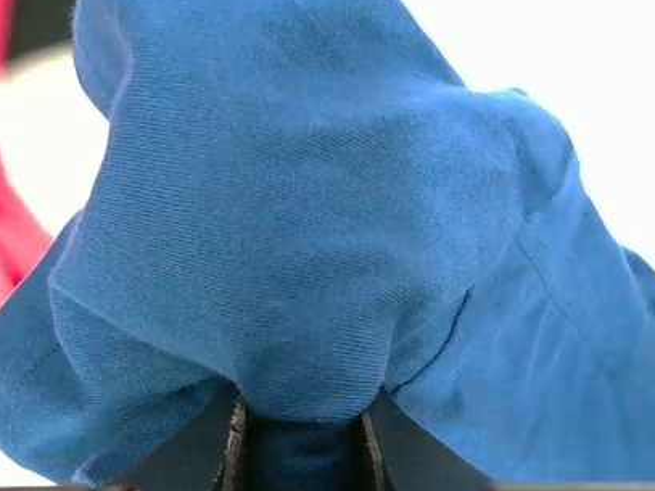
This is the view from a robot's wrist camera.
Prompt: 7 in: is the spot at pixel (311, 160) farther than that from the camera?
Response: no

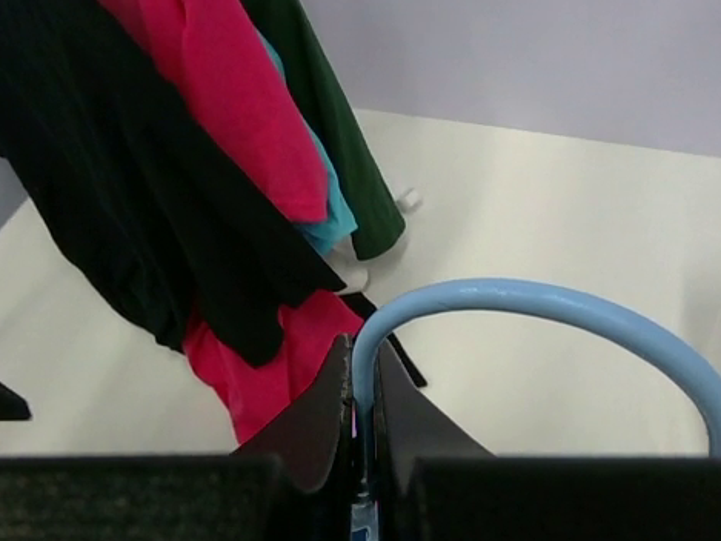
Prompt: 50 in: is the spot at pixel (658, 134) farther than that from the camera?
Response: no

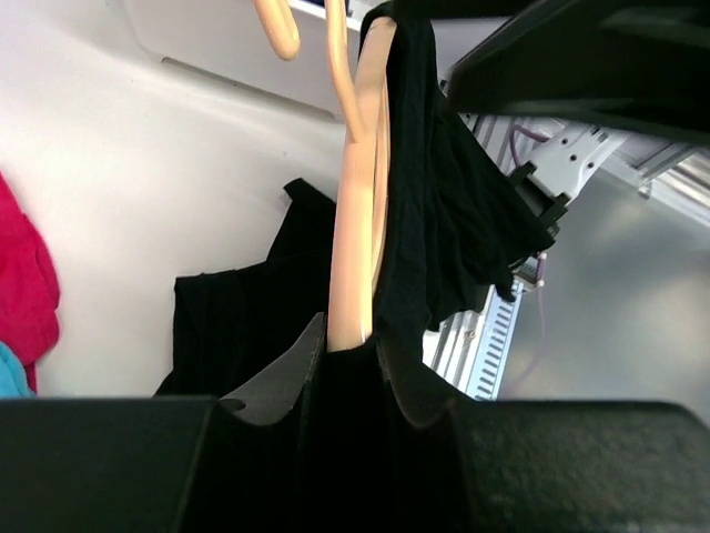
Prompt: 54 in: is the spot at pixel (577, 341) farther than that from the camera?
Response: no

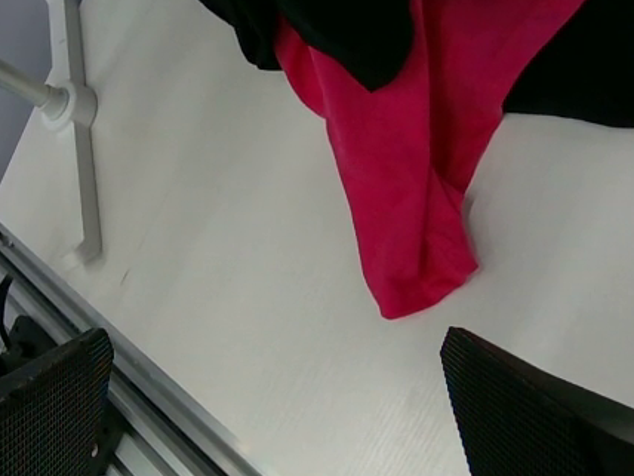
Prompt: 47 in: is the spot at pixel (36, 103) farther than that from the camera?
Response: no

